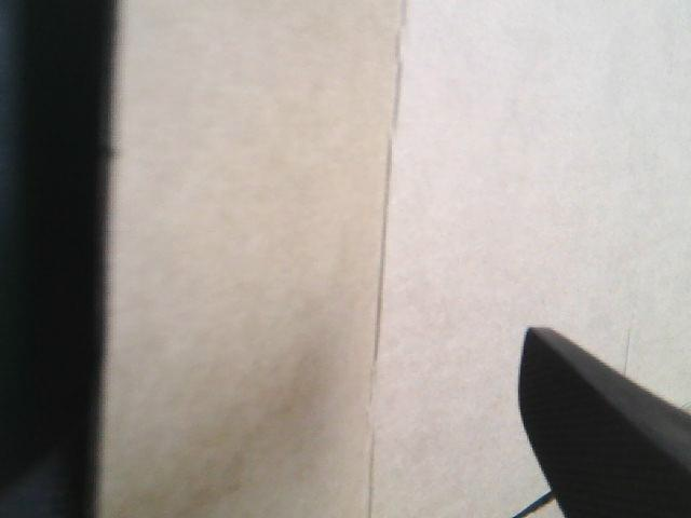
<question>So is the board at pixel (x=247, y=216) left of the fingers, or right of them?
a) right
b) left</question>
<answer>b) left</answer>
<question>Robot self-check: advance 1 cm in gripper direction; still short of the board at pixel (x=247, y=216)?
a) Yes
b) No</question>
<answer>a) Yes</answer>
<question>Where is the board at pixel (x=247, y=216) vertically relative to where my hand is pointing, in the wrist camera image?
a) 3.0 cm down
b) 3.0 cm up</question>
<answer>b) 3.0 cm up</answer>
